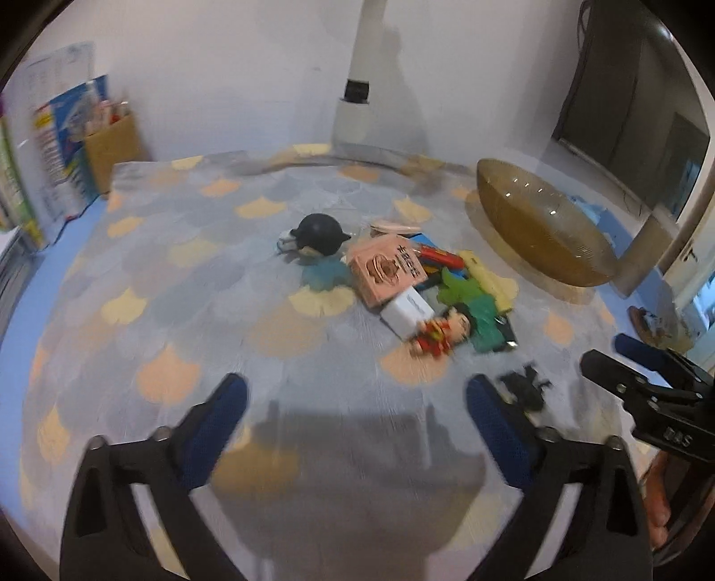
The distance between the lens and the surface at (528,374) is 20.0 cm.
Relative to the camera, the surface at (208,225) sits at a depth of 25.0 cm.
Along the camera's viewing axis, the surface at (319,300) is 21.7 cm out.
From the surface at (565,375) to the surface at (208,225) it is 39.9 cm.
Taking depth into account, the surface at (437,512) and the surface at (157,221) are 36.7 cm apart.
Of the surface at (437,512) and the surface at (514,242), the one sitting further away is the surface at (514,242).
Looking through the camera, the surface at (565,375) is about 21.0 cm away.
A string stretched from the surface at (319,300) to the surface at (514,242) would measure 21.6 cm.
